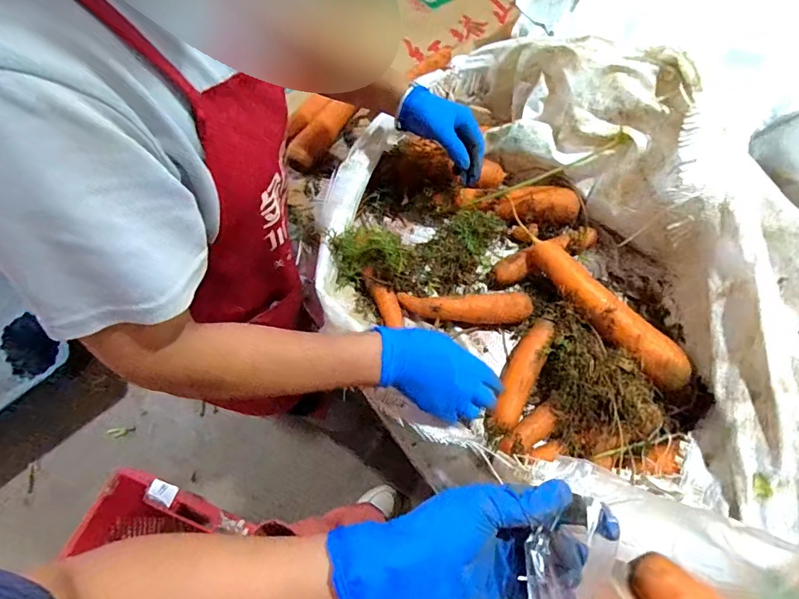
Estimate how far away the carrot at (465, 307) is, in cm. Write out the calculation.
Opposite edges: (402, 308), (533, 308)
Physical span ≈ 16.3 cm
Span in pixels = 533 − 402 = 131 px
Focal length ≈ 440 px
Depth = focal length × physical span / span in pixels = 440 × 16.3 / 131 = 54.7 cm
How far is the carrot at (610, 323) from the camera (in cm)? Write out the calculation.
Opposite edges: (532, 241), (689, 383)
Physical span ≈ 25.5 cm
Span in pixels = √((689 − 532)² + (383 − 241)²) = 212 px
Depth = focal length × physical span / span in pixels = 440 × 25.5 / 212 = 52.9 cm
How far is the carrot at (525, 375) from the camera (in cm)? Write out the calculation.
Opposite edges: (544, 318), (497, 428)
Physical span ≈ 14.1 cm
Span in pixels = √((544 − 497)² + (428 − 318)²) = 120 px
Depth = focal length × physical span / span in pixels = 440 × 14.1 / 120 = 51.7 cm
